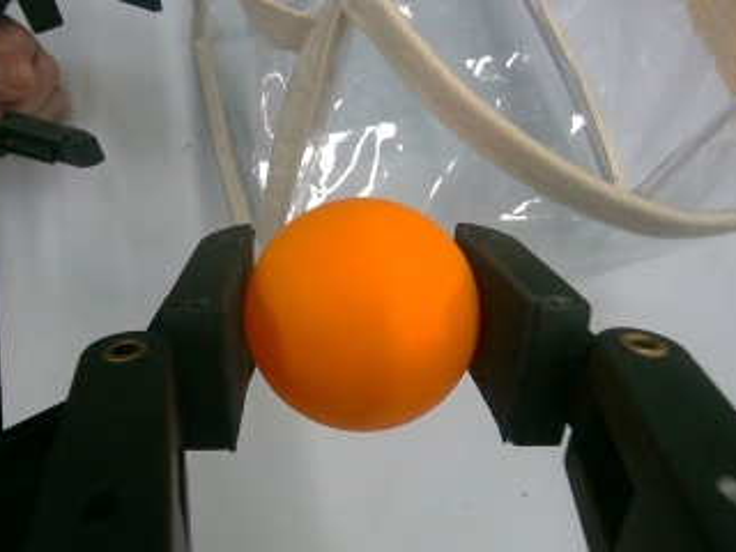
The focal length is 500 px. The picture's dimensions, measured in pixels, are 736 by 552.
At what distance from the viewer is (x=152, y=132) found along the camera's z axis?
12.77 inches

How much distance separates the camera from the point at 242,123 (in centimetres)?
33.3

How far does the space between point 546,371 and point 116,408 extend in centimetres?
6.4

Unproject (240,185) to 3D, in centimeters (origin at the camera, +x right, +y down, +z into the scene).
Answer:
(-8.2, -5.8, 31.3)

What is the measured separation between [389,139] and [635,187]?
0.517 ft

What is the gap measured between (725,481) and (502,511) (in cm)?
25.3

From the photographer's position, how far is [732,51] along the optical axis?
36.7 cm

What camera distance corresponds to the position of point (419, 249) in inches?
3.60

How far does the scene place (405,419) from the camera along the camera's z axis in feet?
0.303

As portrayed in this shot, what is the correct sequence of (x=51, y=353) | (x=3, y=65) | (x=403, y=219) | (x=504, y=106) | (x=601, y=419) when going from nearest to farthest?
1. (x=601, y=419)
2. (x=403, y=219)
3. (x=3, y=65)
4. (x=51, y=353)
5. (x=504, y=106)

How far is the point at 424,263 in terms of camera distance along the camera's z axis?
90mm

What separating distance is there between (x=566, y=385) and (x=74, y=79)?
37.6cm

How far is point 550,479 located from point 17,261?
0.344 meters

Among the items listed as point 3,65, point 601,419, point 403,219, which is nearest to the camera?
point 601,419

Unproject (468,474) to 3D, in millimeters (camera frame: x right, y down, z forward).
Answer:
(55, 110, 283)

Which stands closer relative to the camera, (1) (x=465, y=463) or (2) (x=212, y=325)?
(2) (x=212, y=325)

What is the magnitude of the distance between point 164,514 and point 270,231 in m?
0.163

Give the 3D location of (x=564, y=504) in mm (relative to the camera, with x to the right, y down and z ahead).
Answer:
(106, 125, 283)

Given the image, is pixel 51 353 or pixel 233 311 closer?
pixel 233 311

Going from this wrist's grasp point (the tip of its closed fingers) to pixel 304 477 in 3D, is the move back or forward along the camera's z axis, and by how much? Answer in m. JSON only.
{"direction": "forward", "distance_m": 0.163}

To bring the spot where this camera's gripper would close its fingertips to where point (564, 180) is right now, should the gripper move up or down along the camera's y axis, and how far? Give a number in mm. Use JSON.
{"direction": "up", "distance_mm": 25}

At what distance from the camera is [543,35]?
1.184 ft

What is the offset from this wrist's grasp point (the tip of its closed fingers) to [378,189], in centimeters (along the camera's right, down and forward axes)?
(0.8, -6.2, 21.2)

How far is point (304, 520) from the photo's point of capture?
0.886 ft

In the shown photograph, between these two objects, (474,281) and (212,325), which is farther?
(474,281)

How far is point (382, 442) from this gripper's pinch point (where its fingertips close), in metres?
0.193

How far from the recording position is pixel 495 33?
36.1 centimetres
